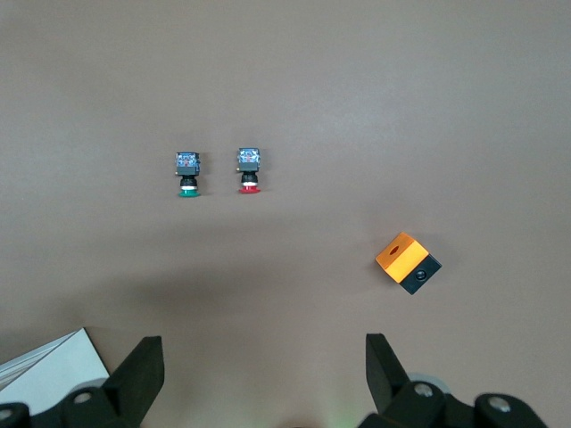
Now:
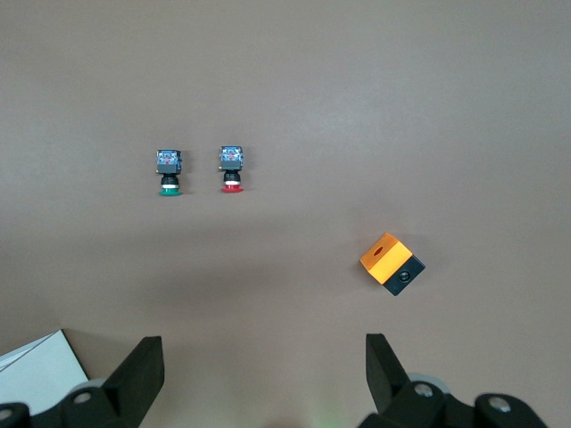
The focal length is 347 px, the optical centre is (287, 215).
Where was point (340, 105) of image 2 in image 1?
[355, 106]
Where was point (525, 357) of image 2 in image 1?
[541, 355]
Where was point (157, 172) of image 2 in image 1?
[176, 174]
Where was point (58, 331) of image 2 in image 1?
[81, 329]
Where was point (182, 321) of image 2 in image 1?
[200, 319]
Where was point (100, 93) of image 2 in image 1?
[120, 97]
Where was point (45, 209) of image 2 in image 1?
[67, 210]
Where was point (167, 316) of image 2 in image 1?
[186, 315]
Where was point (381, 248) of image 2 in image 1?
[397, 247]
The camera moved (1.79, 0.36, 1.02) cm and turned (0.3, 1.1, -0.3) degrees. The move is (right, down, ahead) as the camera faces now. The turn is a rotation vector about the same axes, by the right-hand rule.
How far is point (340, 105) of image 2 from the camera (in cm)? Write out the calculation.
Same point in image 1: (355, 106)
Lens distortion: small
With the camera's turn undone = (355, 106) rotated by (-0.3, -1.1, 0.3) degrees = (349, 109)
Shift in x = 349 − 340 = 9 px, too small to triangulate
Depth ≈ 60.0 cm
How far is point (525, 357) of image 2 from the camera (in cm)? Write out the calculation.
Same point in image 1: (541, 355)
Lens distortion: small
With the camera's turn undone = (541, 355) rotated by (-0.3, -1.1, 0.3) degrees = (531, 356)
Shift in x = 531 − 525 = 6 px, too small to triangulate
Depth ≈ 66.8 cm
